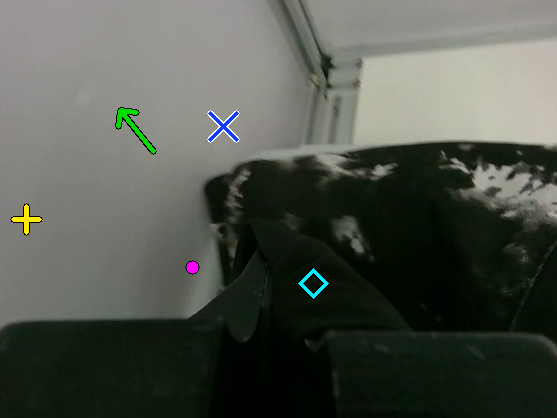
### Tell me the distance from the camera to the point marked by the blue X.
around 34.4 cm

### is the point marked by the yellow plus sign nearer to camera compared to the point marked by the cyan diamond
no

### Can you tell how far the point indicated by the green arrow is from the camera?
around 23.7 cm

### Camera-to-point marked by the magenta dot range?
around 31.8 cm

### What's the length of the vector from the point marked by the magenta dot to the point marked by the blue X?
around 12.7 cm

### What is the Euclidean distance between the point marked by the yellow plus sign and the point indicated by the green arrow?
around 8.6 cm

